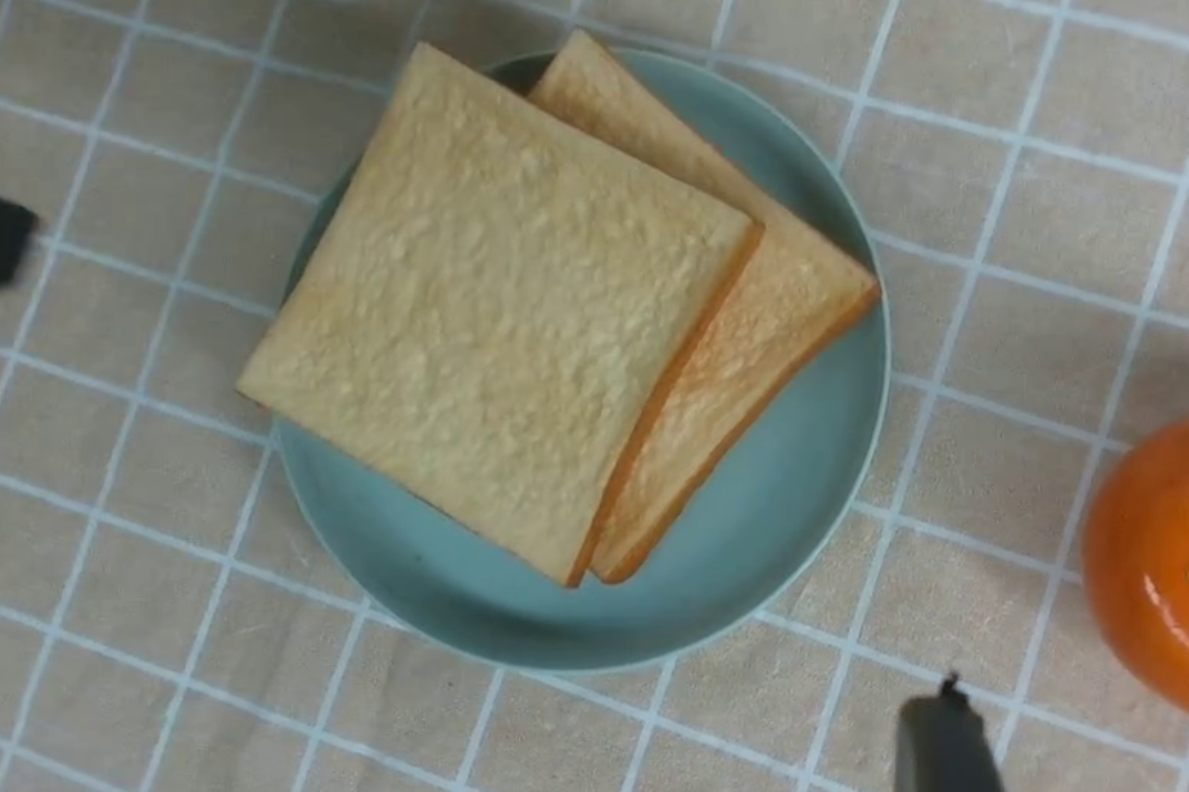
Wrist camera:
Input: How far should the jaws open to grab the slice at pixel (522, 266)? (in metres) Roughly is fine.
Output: 0.11 metres
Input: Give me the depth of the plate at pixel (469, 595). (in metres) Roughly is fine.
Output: 0.42 metres
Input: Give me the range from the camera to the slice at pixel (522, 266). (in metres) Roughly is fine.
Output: 0.39 metres
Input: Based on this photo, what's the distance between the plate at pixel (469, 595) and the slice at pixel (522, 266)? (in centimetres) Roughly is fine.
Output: 10 centimetres
